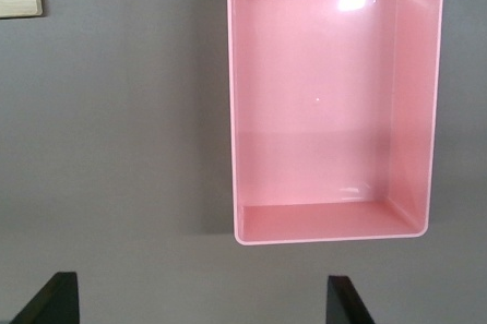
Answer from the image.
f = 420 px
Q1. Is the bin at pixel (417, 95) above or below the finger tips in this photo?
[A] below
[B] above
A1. [B] above

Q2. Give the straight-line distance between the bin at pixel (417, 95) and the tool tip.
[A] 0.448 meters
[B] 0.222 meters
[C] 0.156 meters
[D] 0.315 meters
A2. [A] 0.448 meters

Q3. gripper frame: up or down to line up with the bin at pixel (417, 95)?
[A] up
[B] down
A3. [A] up

